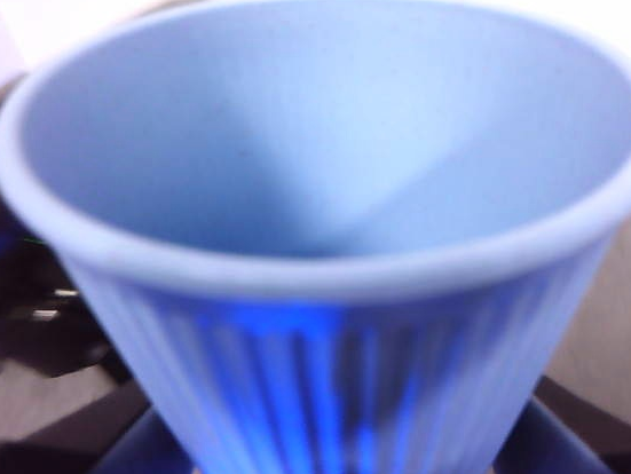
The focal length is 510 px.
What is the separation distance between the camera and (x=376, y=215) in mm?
120

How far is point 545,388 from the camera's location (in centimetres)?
9.0

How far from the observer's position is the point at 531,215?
89 mm

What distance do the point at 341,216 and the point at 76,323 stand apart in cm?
19.8

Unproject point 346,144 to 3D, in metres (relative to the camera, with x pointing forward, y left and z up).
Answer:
(0.113, -0.007, 0.020)

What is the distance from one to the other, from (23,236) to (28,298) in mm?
46

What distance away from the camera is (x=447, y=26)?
0.095 meters

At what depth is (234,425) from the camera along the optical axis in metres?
0.065

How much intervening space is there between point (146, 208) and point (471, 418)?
2.60 inches

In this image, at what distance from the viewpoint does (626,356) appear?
38.5 cm

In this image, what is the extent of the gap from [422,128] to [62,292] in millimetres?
214

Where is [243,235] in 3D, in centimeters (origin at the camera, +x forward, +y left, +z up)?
(11.8, 1.6, 0.0)

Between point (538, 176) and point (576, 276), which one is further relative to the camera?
point (538, 176)

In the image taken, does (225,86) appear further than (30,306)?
No

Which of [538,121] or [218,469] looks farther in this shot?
[538,121]

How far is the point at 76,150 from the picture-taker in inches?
3.15

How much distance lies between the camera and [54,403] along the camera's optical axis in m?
0.397

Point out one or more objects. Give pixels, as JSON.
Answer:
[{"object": "blue ribbed cup", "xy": [336, 262]}]
